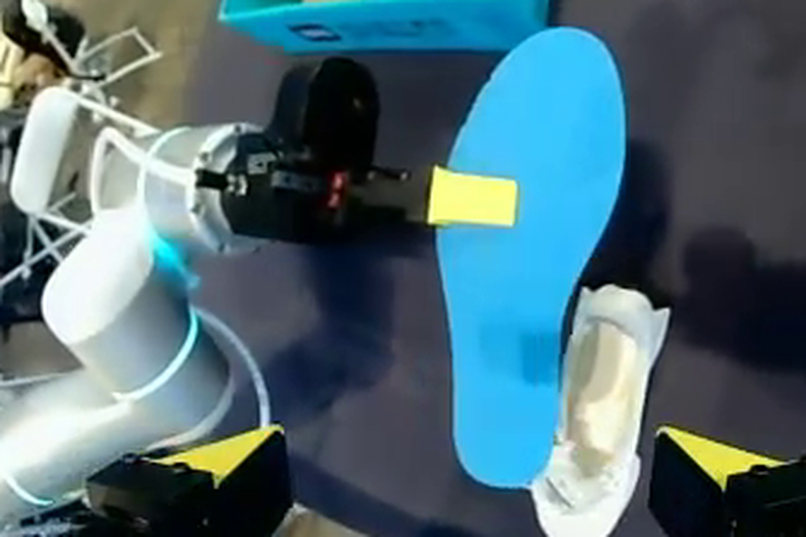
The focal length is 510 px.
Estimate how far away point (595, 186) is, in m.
0.231
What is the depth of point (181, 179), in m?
0.291
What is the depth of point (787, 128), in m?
0.432
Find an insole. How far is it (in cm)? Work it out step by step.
Position in the image: (542, 128)
Edges: (440, 233), (582, 270)
Span in pixels = √((582 − 440)² + (270 − 233)²) = 147 px
Physical span ≈ 7.3 cm
Depth = focal length × physical span / span in pixels = 510 × 7.3 / 147 = 25.3 cm
